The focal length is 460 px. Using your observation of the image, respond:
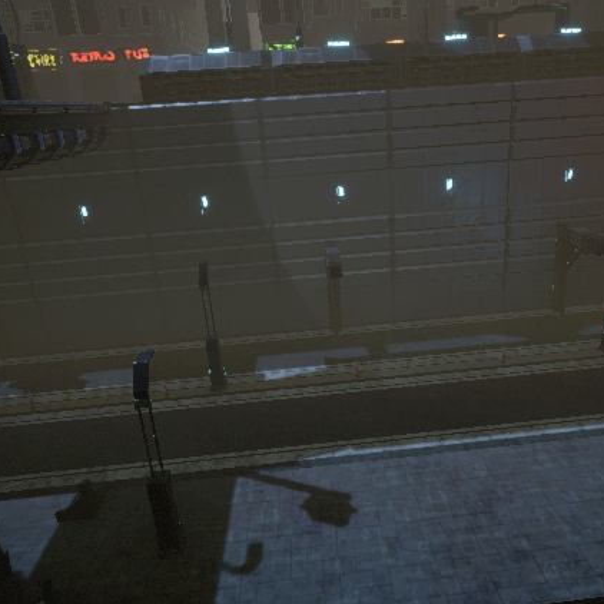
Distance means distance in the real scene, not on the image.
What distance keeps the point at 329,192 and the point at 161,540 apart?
1528cm

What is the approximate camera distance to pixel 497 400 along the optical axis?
712 inches

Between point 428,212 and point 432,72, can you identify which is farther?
point 428,212

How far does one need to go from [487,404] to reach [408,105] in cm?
1346

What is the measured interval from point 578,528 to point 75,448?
1673 cm

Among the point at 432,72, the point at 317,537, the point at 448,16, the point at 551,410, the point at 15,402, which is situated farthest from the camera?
the point at 448,16

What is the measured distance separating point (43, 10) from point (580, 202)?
3432cm

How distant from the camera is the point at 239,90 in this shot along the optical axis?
20.5 m

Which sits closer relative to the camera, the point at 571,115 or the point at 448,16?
the point at 571,115

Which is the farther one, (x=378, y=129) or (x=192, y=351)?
(x=192, y=351)

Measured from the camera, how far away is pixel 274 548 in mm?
13625

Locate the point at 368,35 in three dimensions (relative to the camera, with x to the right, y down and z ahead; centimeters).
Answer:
(447, -1789, 2817)

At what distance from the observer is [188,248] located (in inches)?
907

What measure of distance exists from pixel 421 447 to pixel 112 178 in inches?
695

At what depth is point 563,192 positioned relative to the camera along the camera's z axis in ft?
71.9

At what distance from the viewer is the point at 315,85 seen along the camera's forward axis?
66.6ft

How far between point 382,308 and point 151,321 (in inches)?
478

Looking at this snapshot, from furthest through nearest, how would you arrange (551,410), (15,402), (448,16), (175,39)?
1. (175,39)
2. (448,16)
3. (15,402)
4. (551,410)

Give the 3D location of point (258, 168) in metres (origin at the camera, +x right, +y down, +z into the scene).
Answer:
(-2.02, -6.46, 21.31)

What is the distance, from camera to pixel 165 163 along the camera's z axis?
2127 cm

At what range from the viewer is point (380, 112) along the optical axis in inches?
798

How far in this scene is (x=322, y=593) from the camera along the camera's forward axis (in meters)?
12.4

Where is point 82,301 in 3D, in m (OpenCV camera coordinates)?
(-10.87, -0.26, 24.11)
